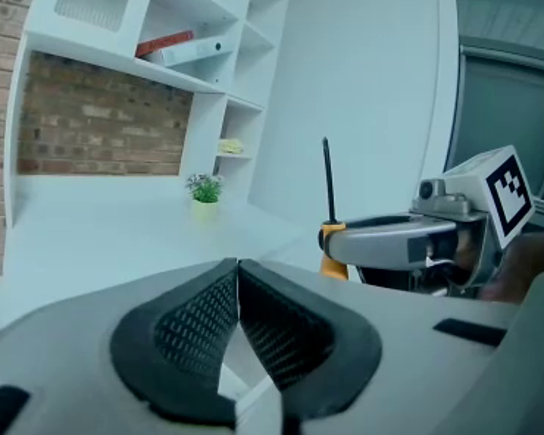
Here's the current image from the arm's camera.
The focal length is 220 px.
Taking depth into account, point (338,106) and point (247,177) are 62.7 cm apart.
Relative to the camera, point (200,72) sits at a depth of 78.6 cm.
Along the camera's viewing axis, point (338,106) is 109.1 cm out.
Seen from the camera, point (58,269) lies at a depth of 37.0 cm.
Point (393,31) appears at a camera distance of 84.5 cm.
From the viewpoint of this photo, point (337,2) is 92.1 cm away.
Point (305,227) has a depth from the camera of 132.9 cm.
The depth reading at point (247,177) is 113.3 cm.
